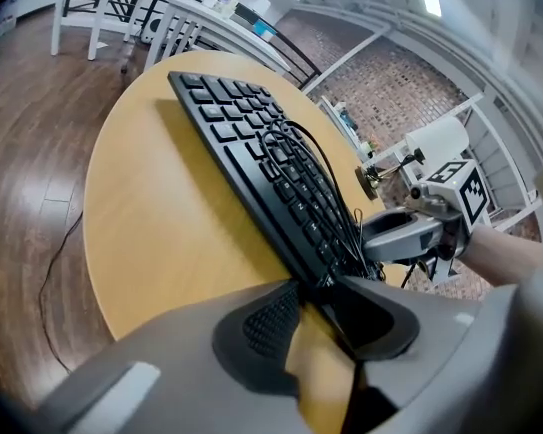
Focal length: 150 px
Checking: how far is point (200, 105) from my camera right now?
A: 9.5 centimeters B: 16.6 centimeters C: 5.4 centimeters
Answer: A
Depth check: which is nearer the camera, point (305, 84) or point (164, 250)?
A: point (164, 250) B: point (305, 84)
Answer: A
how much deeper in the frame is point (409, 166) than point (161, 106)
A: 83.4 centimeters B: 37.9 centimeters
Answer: A
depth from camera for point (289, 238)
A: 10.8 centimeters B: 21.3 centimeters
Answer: A
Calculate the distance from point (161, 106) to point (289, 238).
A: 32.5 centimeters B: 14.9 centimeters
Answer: B
